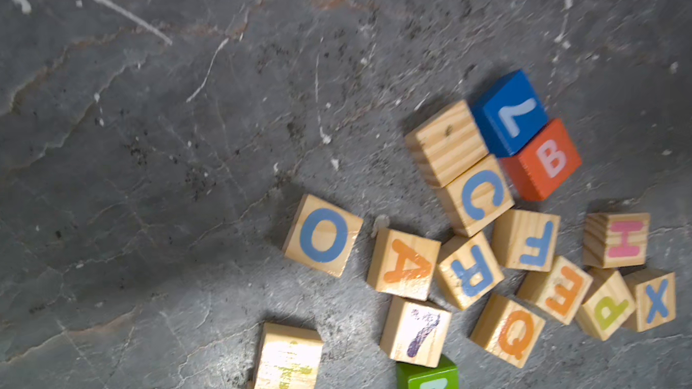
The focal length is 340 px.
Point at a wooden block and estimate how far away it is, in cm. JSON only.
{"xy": [506, 331], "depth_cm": 19.0}
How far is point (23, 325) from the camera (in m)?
0.15
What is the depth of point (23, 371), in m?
0.16
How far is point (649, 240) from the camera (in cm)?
22.2
